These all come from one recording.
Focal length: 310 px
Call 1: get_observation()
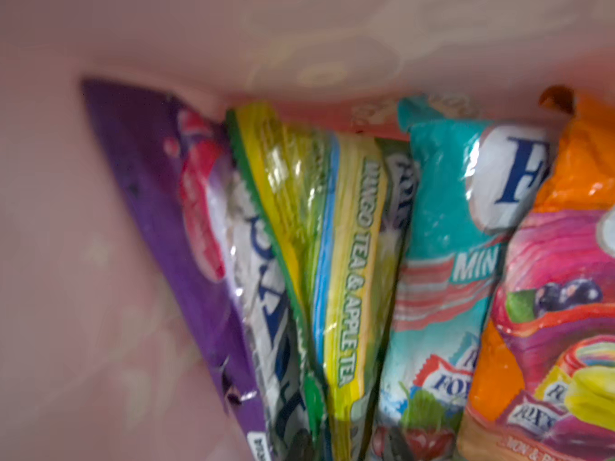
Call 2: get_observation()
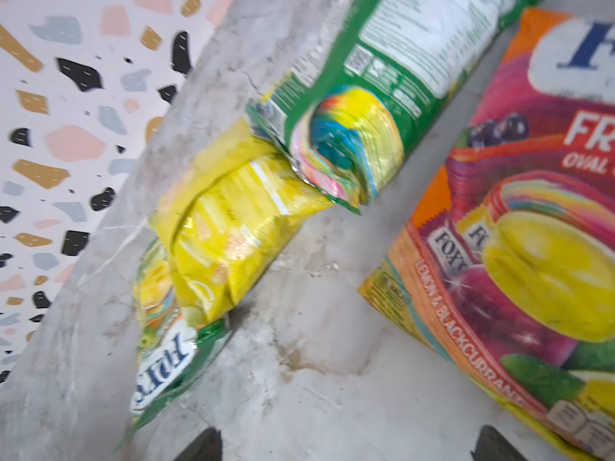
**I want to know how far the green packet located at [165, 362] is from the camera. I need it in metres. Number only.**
0.233

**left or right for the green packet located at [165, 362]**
left

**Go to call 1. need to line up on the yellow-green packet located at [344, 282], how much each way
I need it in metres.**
0.002 to the left; 0.043 up

